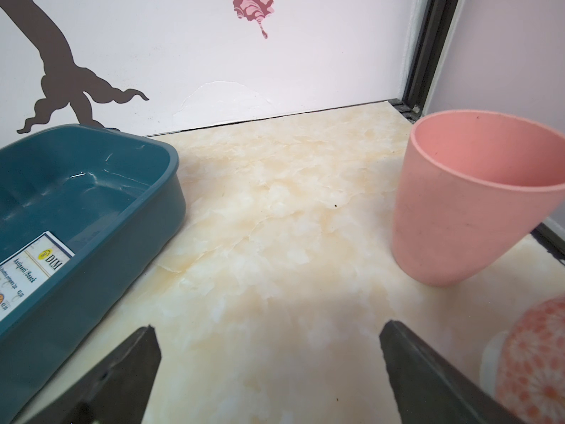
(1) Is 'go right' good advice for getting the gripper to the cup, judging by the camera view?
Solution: yes
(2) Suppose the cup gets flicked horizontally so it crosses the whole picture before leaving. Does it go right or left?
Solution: left
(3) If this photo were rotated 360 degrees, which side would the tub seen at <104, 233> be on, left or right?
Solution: left
